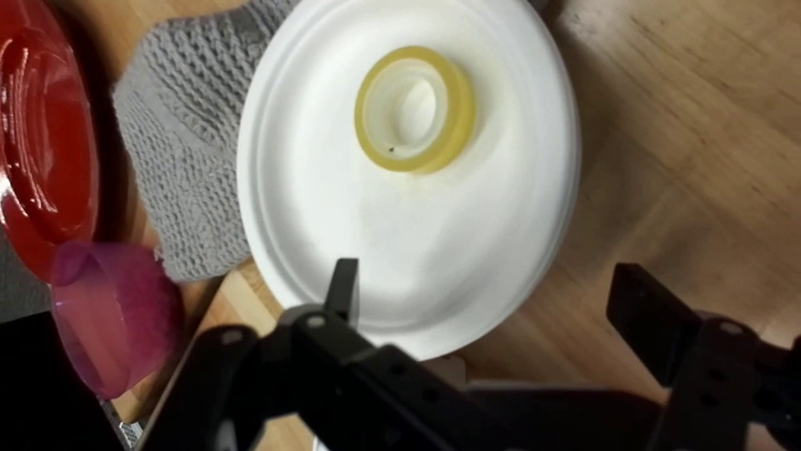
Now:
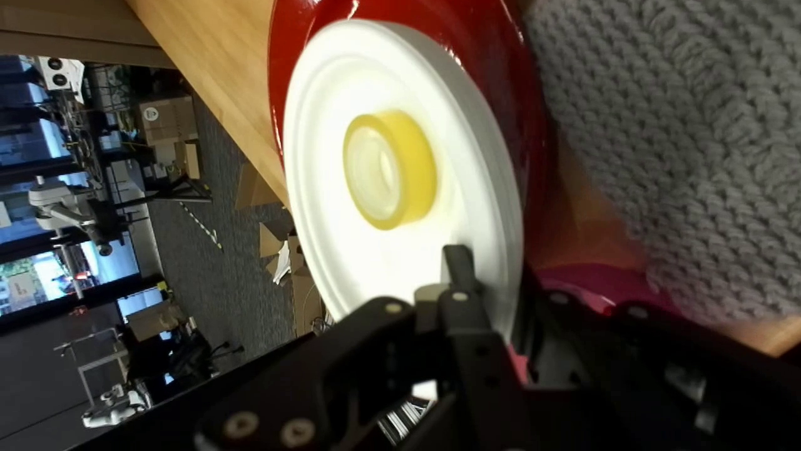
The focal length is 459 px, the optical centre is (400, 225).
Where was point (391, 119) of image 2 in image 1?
out of view
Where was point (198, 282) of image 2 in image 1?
out of view
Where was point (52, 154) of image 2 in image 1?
out of view
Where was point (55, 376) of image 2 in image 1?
out of view
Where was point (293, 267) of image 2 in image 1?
hidden
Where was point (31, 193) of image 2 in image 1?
out of view
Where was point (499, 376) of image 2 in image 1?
on the gripper
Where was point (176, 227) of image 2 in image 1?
out of view
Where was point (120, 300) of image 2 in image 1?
out of view
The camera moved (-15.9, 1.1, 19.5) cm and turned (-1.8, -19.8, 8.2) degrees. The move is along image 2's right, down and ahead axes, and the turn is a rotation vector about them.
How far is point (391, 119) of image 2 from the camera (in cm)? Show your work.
In image 1: out of view, so can't triangulate
Estimated depth ≈ 18.5 cm
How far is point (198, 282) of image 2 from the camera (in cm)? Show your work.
In image 1: out of view, so can't triangulate
Estimated depth ≈ 497.5 cm
